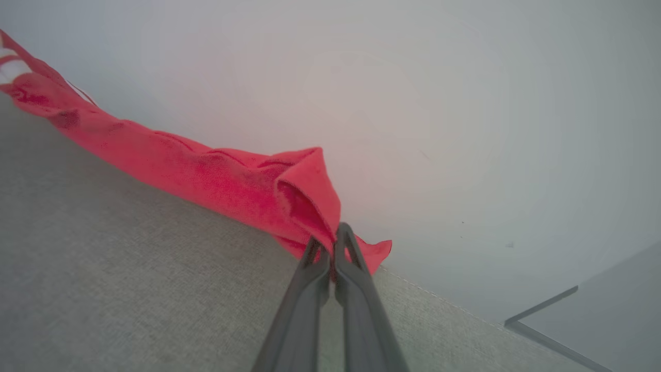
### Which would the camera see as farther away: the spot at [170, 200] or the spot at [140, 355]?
The spot at [170, 200].

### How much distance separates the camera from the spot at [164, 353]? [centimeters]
14.1 centimetres.

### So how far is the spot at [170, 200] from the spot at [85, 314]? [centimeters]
10.3 centimetres.

